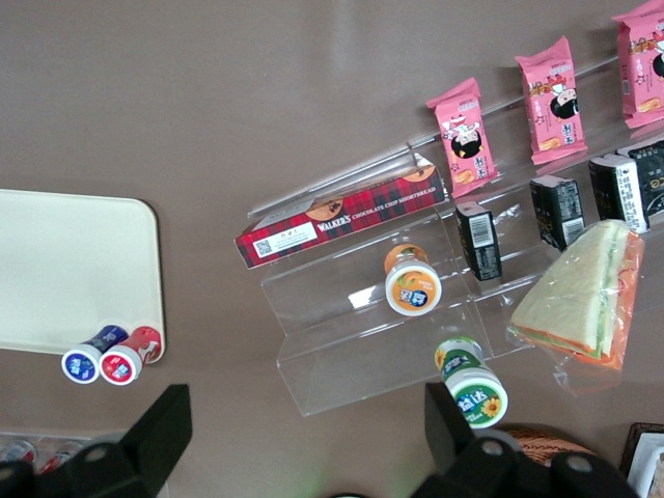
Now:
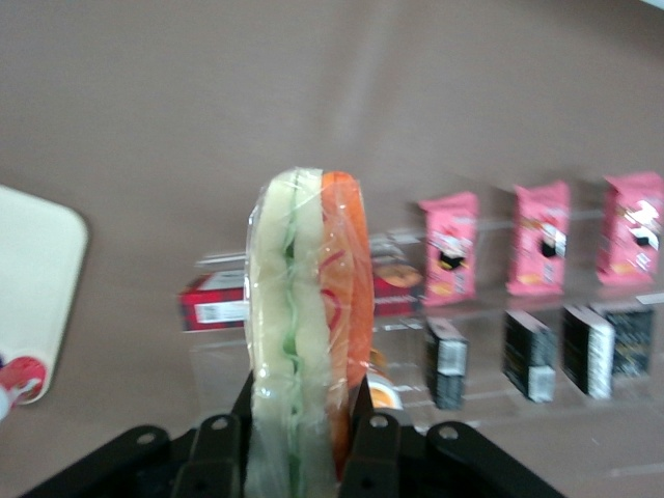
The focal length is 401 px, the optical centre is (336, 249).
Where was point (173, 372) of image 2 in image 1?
[256, 313]
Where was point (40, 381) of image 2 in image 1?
[158, 342]
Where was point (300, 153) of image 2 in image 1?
[307, 91]
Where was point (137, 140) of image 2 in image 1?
[169, 124]
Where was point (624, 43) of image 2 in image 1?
out of view
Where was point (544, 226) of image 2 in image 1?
[554, 88]
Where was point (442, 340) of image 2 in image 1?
[469, 218]
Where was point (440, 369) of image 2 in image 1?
[475, 245]
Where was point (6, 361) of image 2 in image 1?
[129, 333]
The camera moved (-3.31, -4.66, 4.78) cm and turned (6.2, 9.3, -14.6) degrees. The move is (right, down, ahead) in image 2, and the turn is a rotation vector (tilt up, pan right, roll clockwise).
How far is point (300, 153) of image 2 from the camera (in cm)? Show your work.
Match in image 1: (307, 91)
Lens distortion: small
Corrected for the turn = (307, 91) rotated by (-6.2, -9.3, 14.6) degrees = (278, 126)
Shift in y = 126 - 153 = -27 px
Pixels from centre = 126 - 249 = -123 px
Depth = (focal length * move down - pixels from centre * move ahead) / shift = (401 * (-4.66) - (-123) * 4.78) / (-27) = (-1868.66 - (-587.94)) / (-27) = -1280.72 / (-27) = 47.4 cm
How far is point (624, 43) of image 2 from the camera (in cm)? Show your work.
Match in image 1: out of view, so can't triangulate
Depth ~ 46.7 cm
